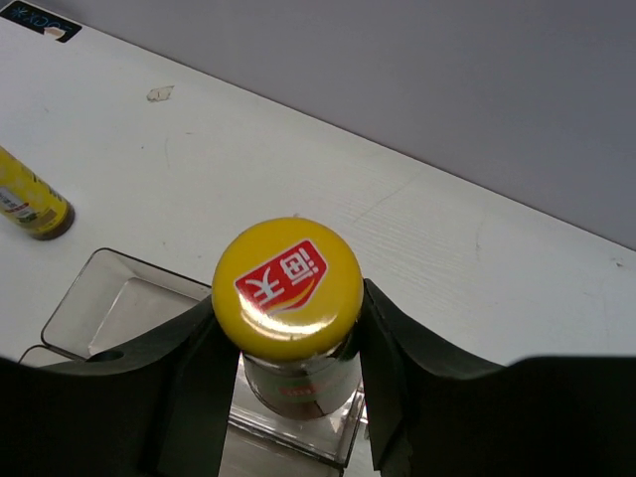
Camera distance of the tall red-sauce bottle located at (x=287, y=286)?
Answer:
Around 9.8cm.
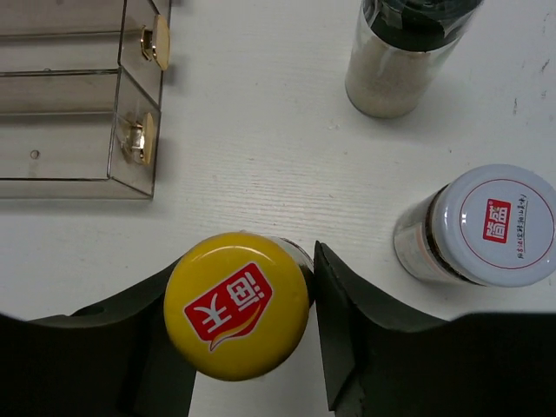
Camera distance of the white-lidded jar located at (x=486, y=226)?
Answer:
Around 16.2cm.
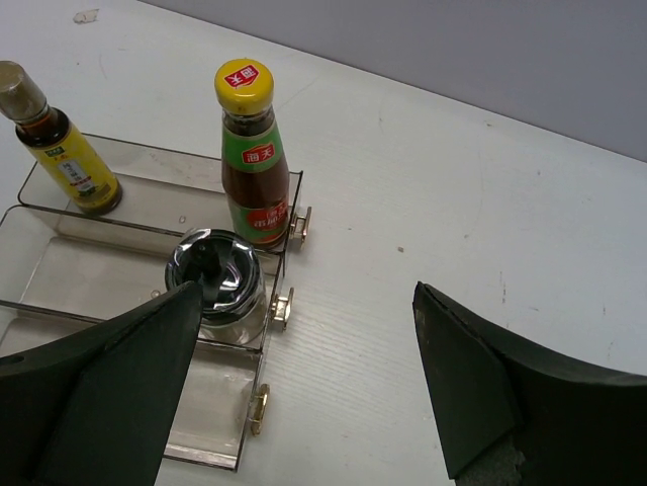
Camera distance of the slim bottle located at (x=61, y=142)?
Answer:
Around 29.5cm.
